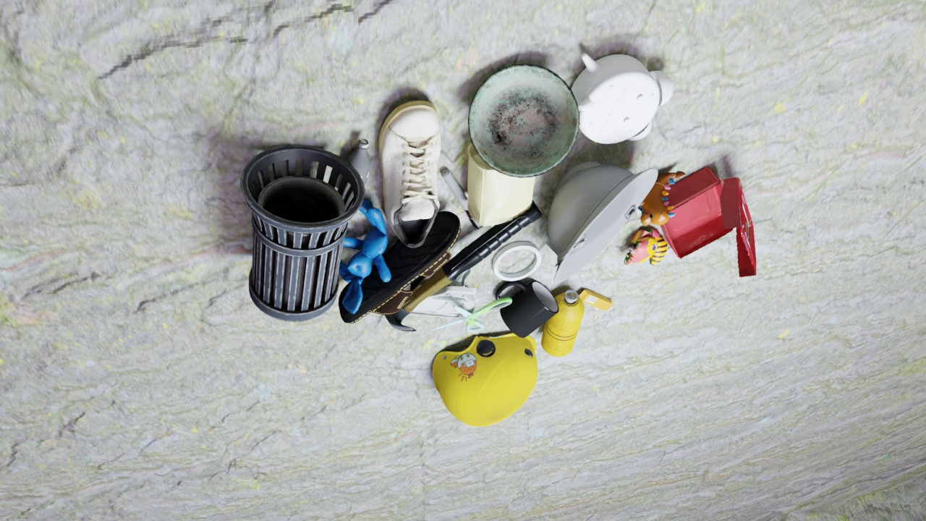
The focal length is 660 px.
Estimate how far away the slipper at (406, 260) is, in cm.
111.9
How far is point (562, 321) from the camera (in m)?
1.325
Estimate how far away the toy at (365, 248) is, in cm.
108.0
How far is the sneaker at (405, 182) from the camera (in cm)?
98.6
